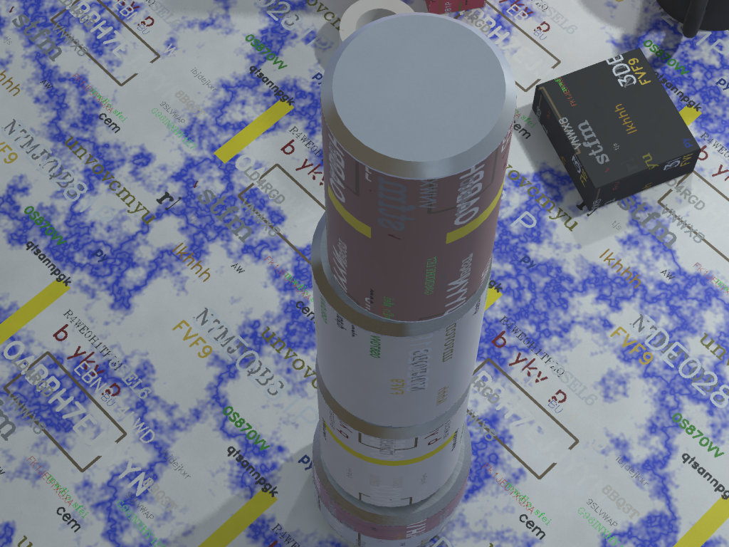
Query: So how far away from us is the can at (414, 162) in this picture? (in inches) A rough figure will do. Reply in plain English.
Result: The depth of the can at (414, 162) is 20 in.
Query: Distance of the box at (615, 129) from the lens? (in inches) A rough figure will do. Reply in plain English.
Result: The depth at the box at (615, 129) is 38 in.
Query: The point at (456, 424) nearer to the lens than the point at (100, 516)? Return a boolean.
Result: true
